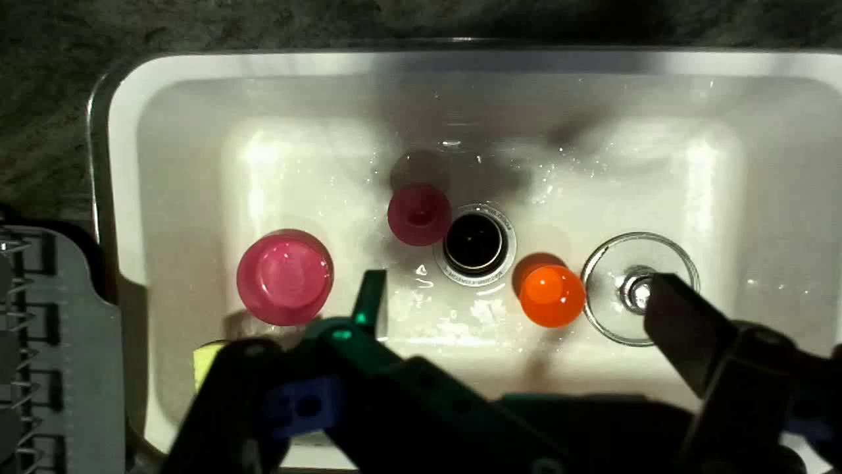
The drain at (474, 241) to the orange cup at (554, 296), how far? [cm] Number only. 13.8
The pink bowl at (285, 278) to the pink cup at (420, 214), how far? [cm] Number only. 22.4
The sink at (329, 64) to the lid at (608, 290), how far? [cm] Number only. 44.6
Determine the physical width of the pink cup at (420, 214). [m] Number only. 0.075
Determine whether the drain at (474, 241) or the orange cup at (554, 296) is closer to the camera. orange cup
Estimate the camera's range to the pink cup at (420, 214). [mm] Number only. 570
